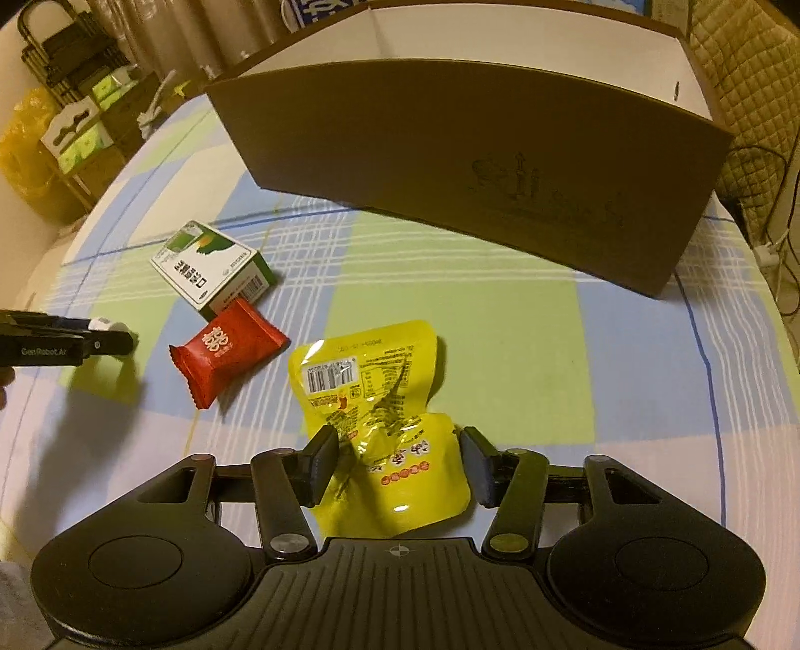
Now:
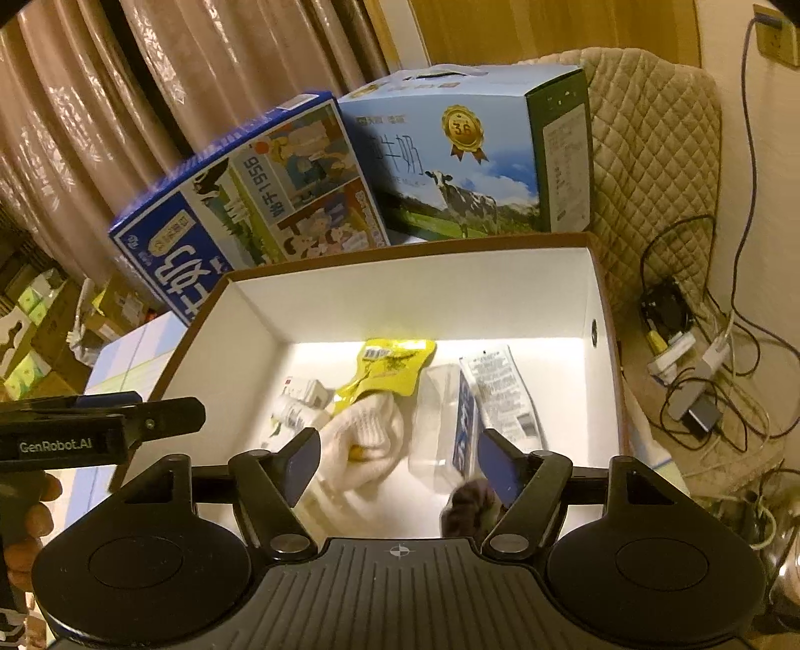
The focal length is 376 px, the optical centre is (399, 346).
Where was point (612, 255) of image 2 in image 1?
hidden
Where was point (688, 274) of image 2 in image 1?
[754, 204]
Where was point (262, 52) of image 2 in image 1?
out of view
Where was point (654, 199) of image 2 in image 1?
[737, 115]
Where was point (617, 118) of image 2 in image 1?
[718, 32]
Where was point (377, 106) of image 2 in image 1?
out of view
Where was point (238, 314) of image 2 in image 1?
[366, 33]
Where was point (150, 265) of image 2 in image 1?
out of view
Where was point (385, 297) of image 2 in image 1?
[507, 38]
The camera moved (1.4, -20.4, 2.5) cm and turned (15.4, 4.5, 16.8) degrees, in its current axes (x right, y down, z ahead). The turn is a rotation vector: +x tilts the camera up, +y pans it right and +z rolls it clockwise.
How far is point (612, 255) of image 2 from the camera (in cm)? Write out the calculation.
Match in image 1: hidden, so can't triangulate
Estimated depth ≈ 55.0 cm
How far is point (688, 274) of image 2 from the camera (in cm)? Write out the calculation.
Match in image 1: (754, 204)
Lens distortion: too large to triangulate
Estimated depth ≈ 58.0 cm
